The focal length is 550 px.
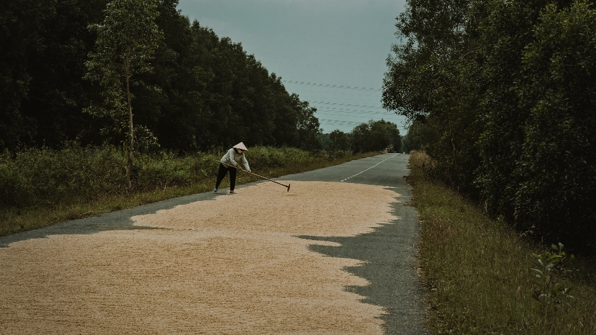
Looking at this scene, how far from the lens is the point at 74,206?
1479 cm

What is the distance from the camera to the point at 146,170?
66.3 ft

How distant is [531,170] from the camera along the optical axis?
36.9 feet

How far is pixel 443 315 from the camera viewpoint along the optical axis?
5922 millimetres

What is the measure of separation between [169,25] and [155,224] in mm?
39808

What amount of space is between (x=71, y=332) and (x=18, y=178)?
13.4m

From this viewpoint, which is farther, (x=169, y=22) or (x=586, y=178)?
(x=169, y=22)

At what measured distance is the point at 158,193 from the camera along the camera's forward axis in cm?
1778

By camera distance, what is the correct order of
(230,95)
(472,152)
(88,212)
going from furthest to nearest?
(230,95)
(472,152)
(88,212)

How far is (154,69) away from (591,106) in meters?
37.5

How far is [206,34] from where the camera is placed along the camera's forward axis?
65.9m

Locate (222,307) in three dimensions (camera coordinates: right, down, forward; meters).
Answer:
(-0.85, 1.58, 6.15)

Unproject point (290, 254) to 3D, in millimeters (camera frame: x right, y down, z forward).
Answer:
(-122, 1478, 9312)

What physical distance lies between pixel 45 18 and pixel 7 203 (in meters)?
19.4

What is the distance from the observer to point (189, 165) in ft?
88.3

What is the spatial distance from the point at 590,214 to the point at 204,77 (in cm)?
4505

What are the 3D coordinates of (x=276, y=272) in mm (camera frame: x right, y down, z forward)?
(-312, 1526, 7957)

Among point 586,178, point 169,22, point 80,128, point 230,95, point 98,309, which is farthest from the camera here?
point 230,95

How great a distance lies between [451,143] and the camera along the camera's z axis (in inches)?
893

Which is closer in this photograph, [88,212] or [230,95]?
[88,212]

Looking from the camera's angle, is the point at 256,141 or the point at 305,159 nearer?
the point at 305,159

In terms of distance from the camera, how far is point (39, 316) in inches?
222

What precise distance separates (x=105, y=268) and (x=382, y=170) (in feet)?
111
